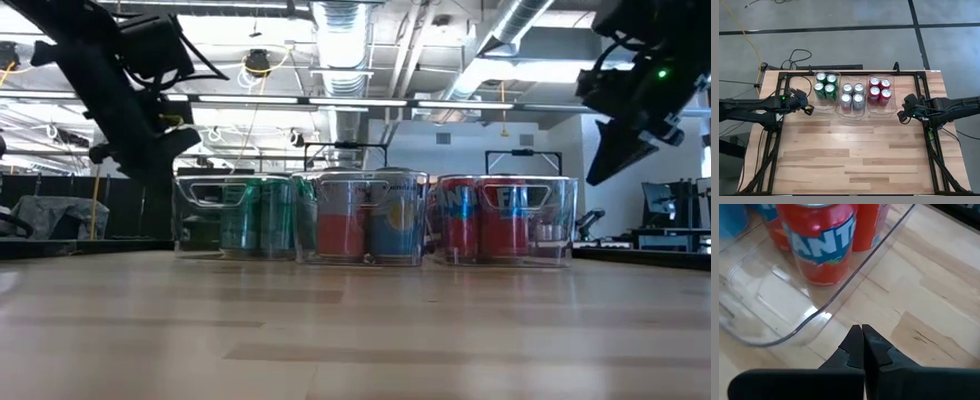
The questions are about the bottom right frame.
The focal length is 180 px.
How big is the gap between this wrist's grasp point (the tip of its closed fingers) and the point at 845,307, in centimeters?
11.8

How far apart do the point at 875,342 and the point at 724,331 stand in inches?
8.15

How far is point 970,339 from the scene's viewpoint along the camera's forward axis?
222 mm

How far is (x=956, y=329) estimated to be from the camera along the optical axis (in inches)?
8.85

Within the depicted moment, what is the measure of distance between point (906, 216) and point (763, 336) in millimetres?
272

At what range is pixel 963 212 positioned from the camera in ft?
0.899

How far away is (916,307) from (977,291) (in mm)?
91

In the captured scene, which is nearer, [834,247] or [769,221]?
[834,247]

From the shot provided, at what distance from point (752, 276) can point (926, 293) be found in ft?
0.770

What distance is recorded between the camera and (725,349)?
19.9cm

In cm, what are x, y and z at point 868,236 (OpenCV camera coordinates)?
(2.4, -8.4, 22.8)

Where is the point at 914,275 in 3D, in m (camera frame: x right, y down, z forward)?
(0.090, -0.036, 0.248)

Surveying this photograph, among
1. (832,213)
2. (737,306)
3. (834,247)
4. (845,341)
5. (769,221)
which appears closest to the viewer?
(845,341)

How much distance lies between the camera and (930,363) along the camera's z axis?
209 mm

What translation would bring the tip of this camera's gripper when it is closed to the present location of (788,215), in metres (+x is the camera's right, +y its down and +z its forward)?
(-0.054, -0.087, 0.028)

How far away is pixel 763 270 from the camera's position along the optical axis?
0.238 meters

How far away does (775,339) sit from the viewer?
0.680 feet

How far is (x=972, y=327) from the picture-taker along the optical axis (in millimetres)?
227

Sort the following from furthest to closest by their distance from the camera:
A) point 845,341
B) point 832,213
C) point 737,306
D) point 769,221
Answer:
point 737,306, point 769,221, point 832,213, point 845,341

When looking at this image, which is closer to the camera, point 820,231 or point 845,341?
point 845,341

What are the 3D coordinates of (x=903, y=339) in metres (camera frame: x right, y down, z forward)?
(0.065, 0.045, 0.217)

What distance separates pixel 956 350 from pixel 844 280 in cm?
16.2

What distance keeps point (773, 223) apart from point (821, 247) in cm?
7.7

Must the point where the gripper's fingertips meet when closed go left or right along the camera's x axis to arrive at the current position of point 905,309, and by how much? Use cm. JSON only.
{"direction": "right", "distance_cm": 6.5}

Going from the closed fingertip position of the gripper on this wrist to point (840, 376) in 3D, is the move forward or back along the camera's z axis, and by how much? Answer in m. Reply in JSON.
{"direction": "back", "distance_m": 0.075}

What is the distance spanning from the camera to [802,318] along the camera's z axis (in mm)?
218

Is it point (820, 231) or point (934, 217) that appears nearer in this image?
point (820, 231)
